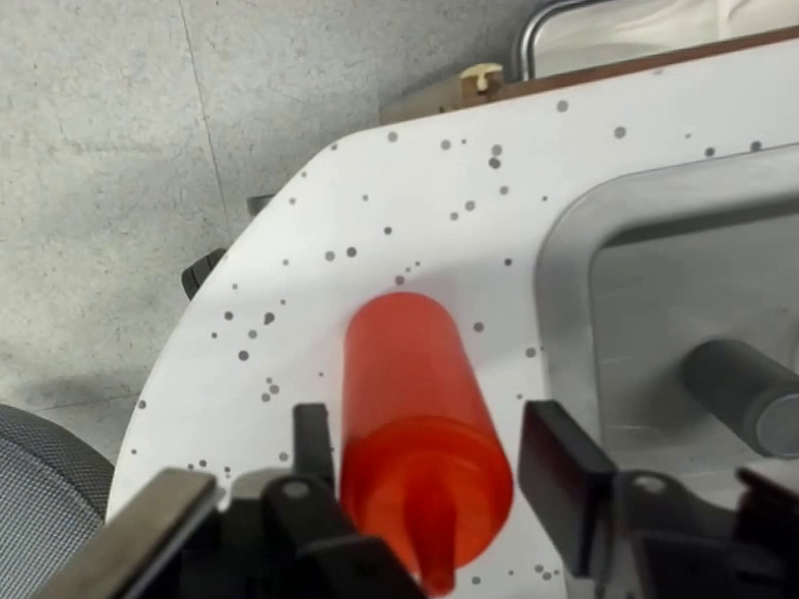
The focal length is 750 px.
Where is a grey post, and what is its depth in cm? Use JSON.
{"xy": [762, 401], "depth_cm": 23.8}
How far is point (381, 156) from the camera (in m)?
0.206
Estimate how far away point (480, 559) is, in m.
0.244
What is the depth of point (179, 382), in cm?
23.1
